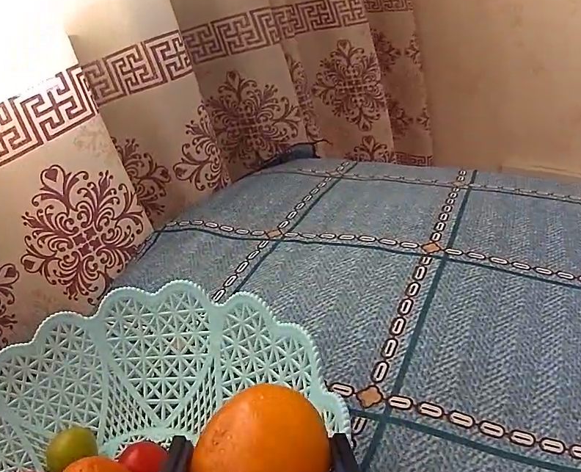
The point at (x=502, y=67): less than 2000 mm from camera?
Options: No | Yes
Yes
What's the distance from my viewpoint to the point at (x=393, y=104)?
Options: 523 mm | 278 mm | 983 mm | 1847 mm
983 mm
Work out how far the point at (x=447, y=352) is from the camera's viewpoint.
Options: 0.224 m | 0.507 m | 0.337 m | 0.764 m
0.224 m
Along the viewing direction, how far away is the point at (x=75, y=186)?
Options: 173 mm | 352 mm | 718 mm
352 mm
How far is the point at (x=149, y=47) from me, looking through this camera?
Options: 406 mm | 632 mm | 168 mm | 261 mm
406 mm
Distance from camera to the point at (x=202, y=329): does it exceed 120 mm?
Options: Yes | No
Yes
